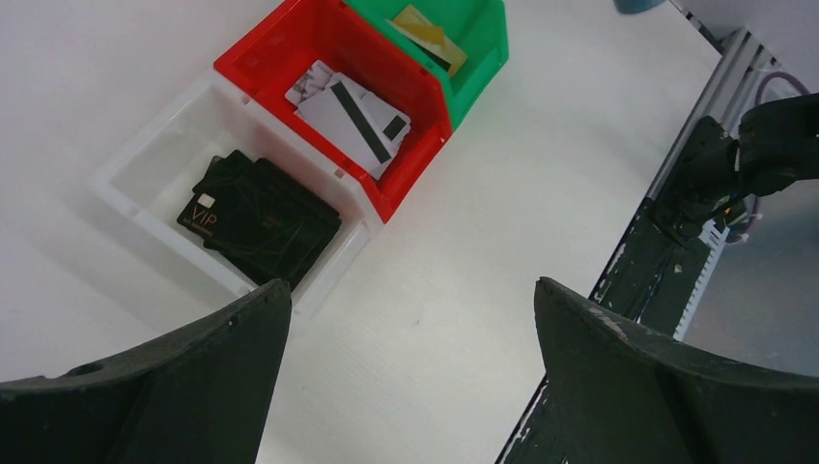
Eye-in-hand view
Would the gripper have to move left or right to meet the green bin seen at (470, 21)?
A. right
B. left

A

Would the gripper have to move left or right to meet the white bin seen at (211, 123)?
A. left
B. right

A

How far does the TCP still need to travel forward to reach the level of the green bin seen at (470, 21)?
A. 19.0 centimetres
B. 36.9 centimetres
C. 5.0 centimetres
D. 9.8 centimetres

B

how far in front of the tool tip is the white bin seen at (211, 123), along the approach
A. 12.1 centimetres
B. 20.8 centimetres
C. 7.1 centimetres
D. 35.7 centimetres

B

